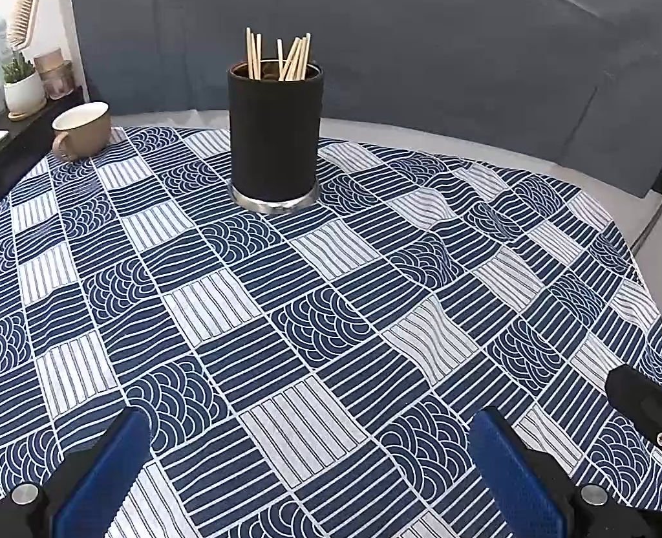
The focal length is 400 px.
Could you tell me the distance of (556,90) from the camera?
0.553 m

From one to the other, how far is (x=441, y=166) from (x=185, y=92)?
465 mm

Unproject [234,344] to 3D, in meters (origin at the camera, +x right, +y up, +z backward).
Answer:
(-0.085, -0.066, -0.337)

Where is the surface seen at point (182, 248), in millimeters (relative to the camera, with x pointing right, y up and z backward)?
(-162, 24, -414)

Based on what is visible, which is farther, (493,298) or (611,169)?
(611,169)

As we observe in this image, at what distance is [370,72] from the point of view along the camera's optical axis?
59.3 centimetres

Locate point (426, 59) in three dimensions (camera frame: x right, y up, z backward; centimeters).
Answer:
(15.6, 33.7, -56.4)

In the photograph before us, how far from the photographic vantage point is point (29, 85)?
0.504 meters

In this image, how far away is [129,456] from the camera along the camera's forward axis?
0.085 meters

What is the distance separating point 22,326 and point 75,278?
82 millimetres

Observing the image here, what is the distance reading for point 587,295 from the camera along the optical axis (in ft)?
1.408

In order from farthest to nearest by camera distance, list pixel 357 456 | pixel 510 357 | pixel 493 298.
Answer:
pixel 493 298, pixel 510 357, pixel 357 456

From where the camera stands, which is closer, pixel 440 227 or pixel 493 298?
pixel 493 298

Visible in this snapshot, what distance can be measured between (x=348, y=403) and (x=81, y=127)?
1.799 feet

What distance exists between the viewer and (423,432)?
295 mm

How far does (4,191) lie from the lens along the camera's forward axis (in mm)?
479

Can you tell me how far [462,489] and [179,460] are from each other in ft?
0.720

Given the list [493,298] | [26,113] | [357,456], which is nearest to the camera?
[357,456]

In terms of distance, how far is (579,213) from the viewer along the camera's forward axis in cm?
55.8

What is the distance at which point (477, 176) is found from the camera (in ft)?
1.933

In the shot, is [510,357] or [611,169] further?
[611,169]

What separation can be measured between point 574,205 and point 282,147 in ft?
1.562

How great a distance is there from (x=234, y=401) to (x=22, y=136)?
0.594m
